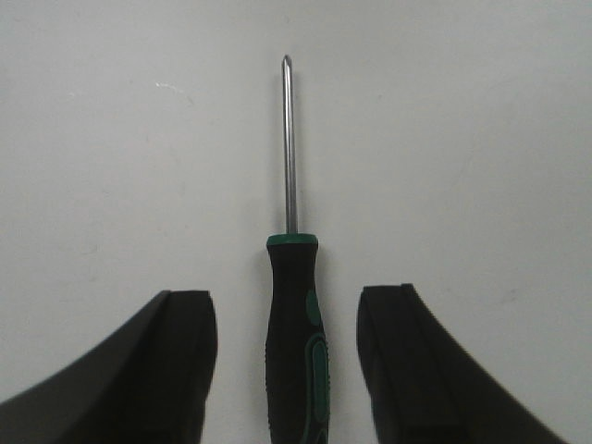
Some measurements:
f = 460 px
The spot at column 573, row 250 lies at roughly 25.0 centimetres from the camera.
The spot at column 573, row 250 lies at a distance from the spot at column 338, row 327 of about 13.5 centimetres.
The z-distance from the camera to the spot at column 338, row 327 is 24.9 centimetres.
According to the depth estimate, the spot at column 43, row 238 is 26.7 centimetres from the camera.
